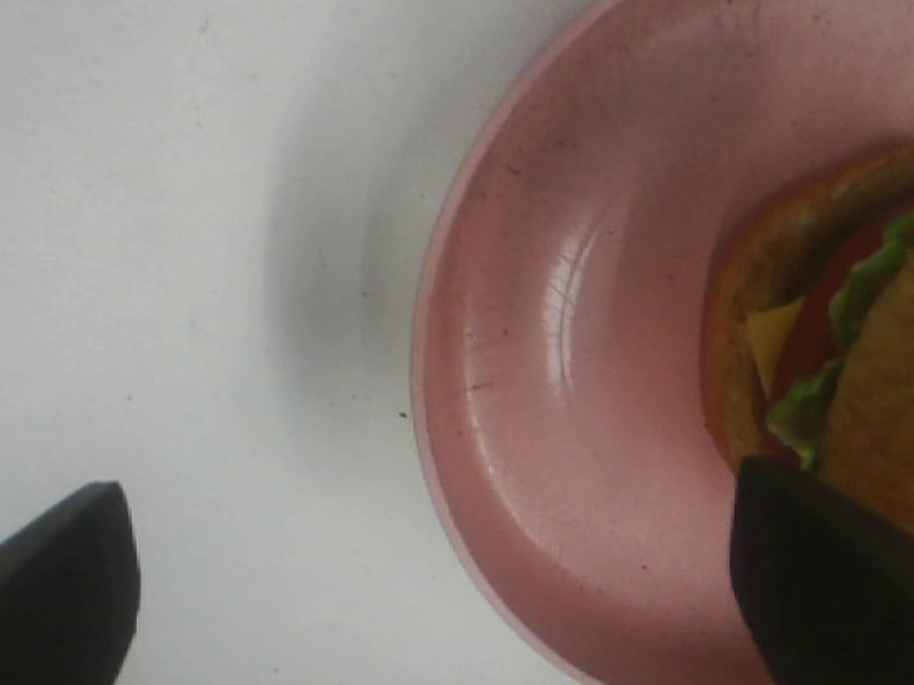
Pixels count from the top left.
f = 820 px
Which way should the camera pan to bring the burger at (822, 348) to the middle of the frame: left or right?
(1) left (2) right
2
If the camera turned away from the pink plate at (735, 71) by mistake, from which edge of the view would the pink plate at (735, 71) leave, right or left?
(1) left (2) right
2
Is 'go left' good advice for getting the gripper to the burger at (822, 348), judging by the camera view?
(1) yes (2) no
2
